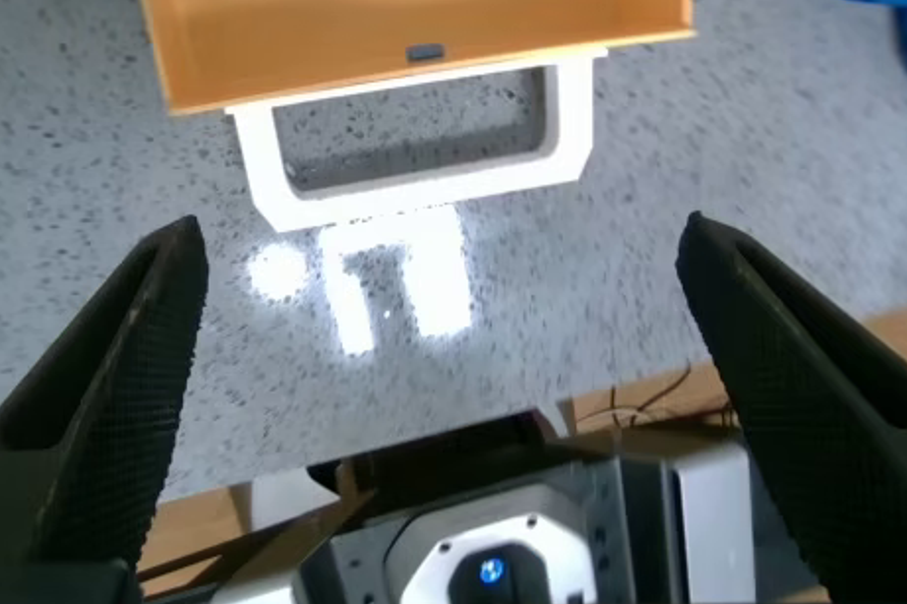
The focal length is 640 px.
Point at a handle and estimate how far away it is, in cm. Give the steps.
Pixel: (294, 209)
Edge pixels: (247, 170), (592, 111)
Apparent span = √((592 - 247)² + (170 - 111)²) = 350 px
True span ≈ 14.5 cm
Distance from the camera = focal length × true span / apparent span = 640 × 14.5 / 350 = 26.5 cm
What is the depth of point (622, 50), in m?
0.297
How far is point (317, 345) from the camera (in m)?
0.318
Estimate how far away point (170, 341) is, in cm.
9.8
